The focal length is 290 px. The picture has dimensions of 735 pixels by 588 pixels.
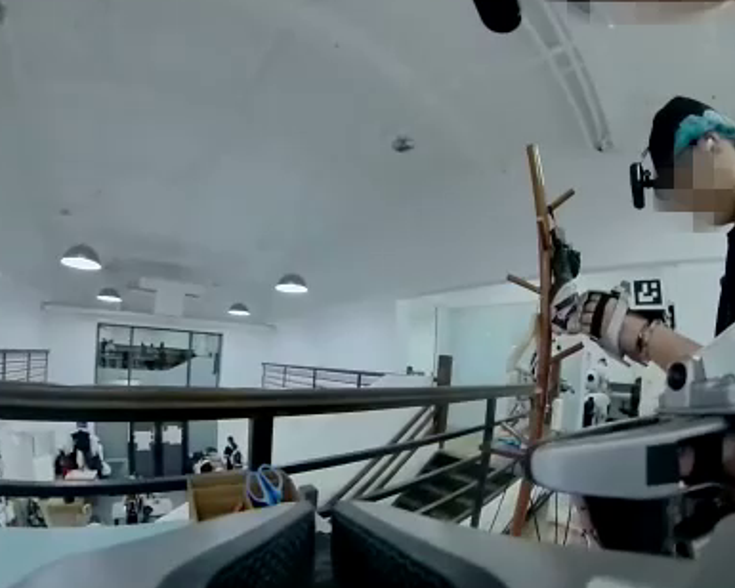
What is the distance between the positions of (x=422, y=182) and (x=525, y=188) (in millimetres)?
1391

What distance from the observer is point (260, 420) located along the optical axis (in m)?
0.680

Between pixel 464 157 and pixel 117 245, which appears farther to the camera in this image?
pixel 117 245

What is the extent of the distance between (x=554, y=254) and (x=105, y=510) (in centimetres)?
731.2

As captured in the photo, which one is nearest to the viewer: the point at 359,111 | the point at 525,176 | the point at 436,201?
the point at 359,111

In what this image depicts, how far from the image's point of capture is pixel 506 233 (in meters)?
4.429

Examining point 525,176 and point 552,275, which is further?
point 525,176

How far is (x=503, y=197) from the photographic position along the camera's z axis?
400.4cm

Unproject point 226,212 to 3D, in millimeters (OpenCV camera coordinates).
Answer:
(-2230, -1394, 4409)

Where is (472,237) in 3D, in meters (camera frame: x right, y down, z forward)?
(1.692, -0.944, 4.703)

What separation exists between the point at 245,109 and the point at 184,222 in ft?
8.389

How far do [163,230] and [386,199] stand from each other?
150.68 inches

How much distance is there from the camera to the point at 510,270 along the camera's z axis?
4.532 meters

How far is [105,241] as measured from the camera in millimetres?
4236

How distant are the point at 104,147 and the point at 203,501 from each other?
4167 millimetres

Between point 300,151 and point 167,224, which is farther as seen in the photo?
point 167,224

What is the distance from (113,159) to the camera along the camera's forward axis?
2786 millimetres

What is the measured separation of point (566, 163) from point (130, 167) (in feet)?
17.319

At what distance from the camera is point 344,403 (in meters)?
0.884

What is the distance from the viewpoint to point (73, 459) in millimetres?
4215

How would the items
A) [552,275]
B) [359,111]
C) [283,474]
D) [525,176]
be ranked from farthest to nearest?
[525,176]
[359,111]
[552,275]
[283,474]

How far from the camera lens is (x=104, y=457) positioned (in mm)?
4823

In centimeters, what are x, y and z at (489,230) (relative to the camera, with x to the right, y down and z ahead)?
(190.2, -104.2, 450.5)
